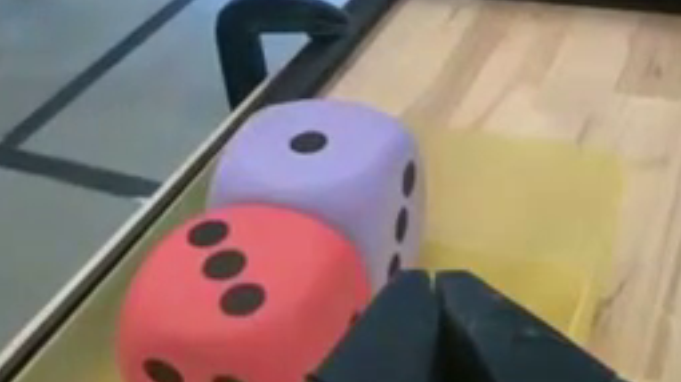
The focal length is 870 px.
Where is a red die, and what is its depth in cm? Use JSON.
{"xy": [252, 292], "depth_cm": 31.3}
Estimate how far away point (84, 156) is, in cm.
212.0
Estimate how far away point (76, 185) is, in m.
2.028
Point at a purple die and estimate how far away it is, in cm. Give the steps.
Location: (321, 156)
Edges: (239, 131), (423, 223)
Size in pixels = √((423 - 239)² + (223 - 131)²) = 206 px
Actual size ≈ 9.4 cm
Distance = focal length · actual size / size in pixels = 870 · 9.4 / 206 = 39.7 cm
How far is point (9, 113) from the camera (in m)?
2.338
